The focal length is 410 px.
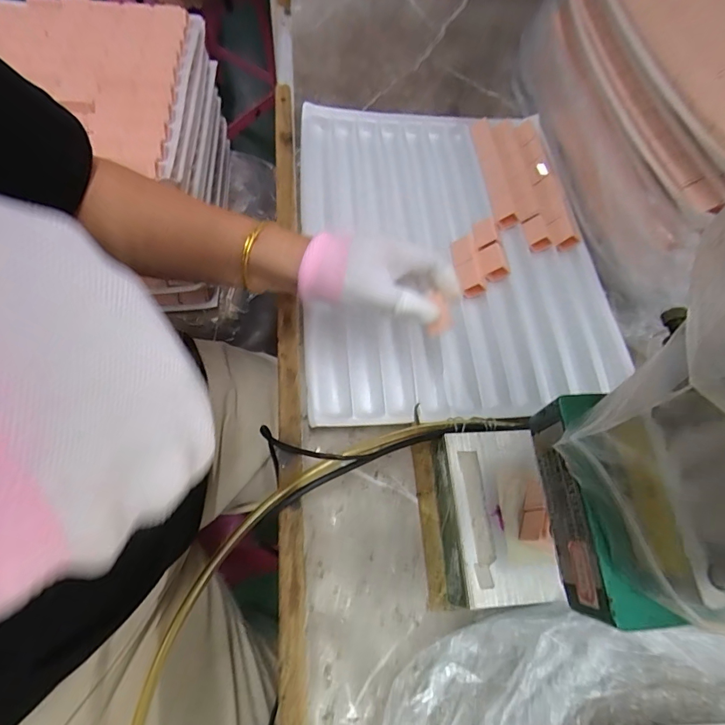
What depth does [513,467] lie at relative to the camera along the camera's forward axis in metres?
0.326

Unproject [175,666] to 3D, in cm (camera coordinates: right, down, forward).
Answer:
(-16.3, 26.5, 36.0)

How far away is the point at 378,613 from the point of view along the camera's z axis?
31.9cm

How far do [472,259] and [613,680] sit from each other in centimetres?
37.6

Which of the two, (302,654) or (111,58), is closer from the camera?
(302,654)

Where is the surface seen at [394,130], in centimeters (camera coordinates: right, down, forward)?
(4.0, -29.6, 52.8)

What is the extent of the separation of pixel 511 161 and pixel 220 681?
0.637 m

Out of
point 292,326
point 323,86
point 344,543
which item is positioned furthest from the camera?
point 323,86

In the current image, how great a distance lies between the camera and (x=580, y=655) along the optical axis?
301mm

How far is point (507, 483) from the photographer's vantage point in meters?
0.319

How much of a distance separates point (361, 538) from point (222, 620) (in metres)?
0.188

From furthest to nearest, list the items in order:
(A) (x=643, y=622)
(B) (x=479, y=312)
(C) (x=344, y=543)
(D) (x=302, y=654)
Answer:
(B) (x=479, y=312), (C) (x=344, y=543), (D) (x=302, y=654), (A) (x=643, y=622)

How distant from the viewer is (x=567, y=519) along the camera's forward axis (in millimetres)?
186

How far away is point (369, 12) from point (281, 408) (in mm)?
685

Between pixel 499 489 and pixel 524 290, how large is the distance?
24.6 cm

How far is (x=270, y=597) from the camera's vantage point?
84.5cm

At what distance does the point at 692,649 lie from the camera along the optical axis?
0.905ft

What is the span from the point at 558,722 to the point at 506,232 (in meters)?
0.449

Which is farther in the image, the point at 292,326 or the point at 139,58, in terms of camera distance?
the point at 139,58

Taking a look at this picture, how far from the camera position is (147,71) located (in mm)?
482

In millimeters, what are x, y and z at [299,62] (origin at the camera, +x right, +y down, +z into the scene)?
(-94, -445, 613)

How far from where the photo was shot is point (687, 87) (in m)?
0.373

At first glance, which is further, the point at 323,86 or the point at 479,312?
the point at 323,86
